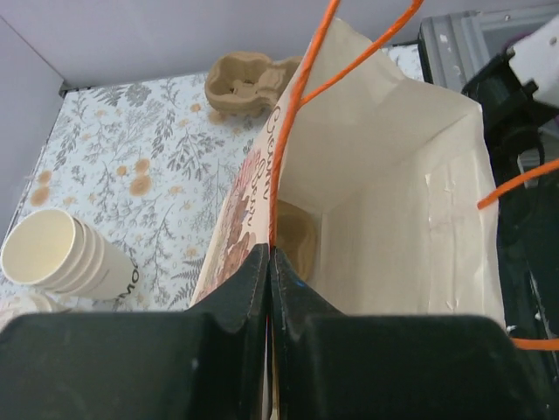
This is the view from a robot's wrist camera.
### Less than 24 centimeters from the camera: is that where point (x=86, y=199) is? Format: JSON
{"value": false}

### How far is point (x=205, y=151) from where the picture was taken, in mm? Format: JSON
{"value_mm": 577}

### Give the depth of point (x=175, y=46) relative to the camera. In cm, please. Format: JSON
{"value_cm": 66.0}

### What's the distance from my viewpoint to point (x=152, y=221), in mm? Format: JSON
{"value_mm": 539}

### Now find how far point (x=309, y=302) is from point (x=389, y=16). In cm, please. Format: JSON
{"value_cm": 64.8}

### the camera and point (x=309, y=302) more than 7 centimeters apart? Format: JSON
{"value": true}

